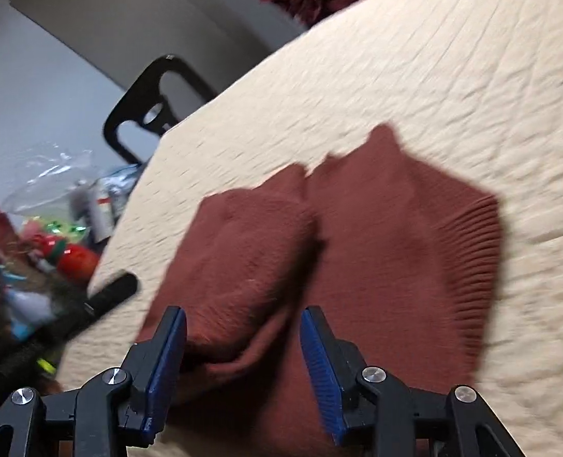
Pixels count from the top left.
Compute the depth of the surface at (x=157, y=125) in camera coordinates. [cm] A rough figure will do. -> ~92 cm
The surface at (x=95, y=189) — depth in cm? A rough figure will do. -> ~64 cm
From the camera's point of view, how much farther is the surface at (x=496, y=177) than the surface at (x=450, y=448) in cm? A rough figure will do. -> ~9 cm
